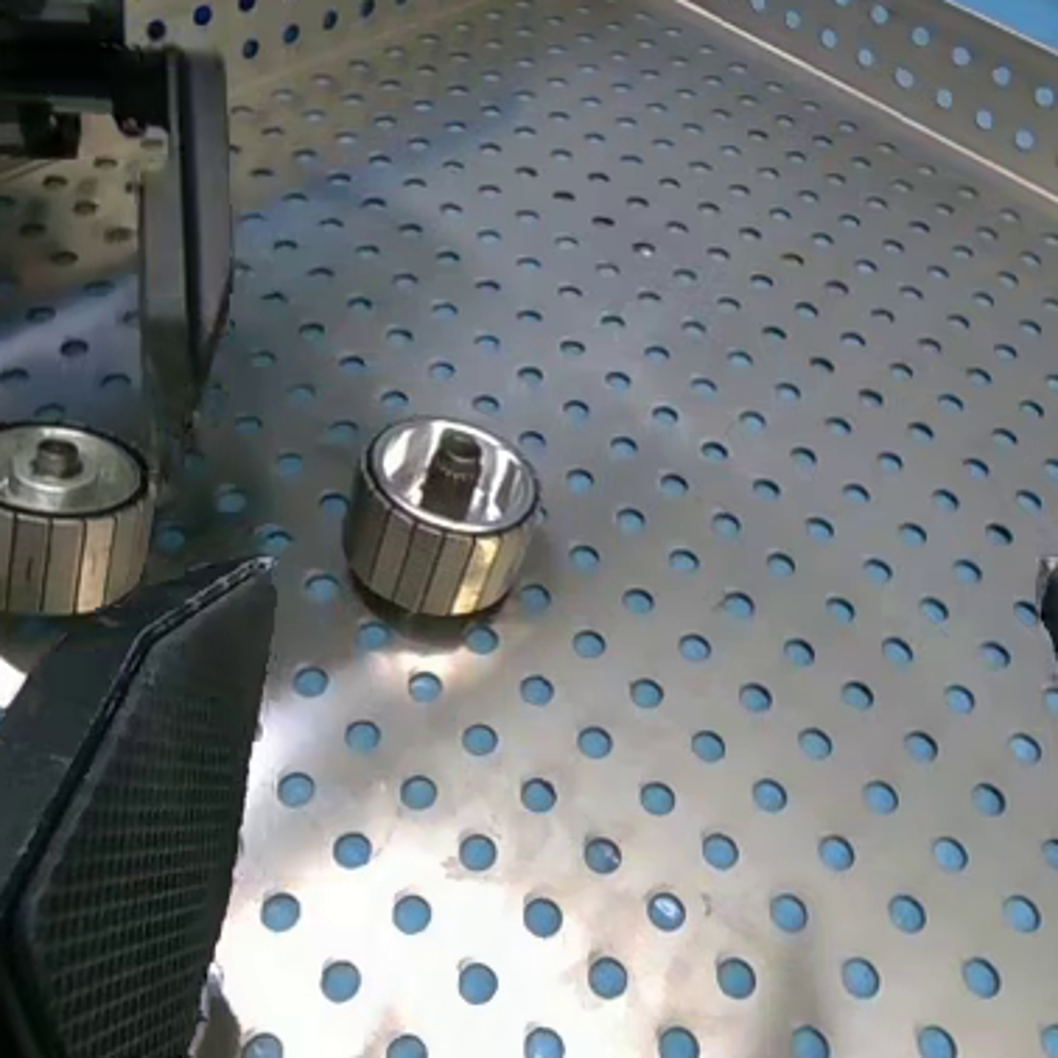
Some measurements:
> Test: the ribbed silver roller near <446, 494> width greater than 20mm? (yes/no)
yes
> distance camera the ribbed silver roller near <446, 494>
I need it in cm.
roughly 21cm
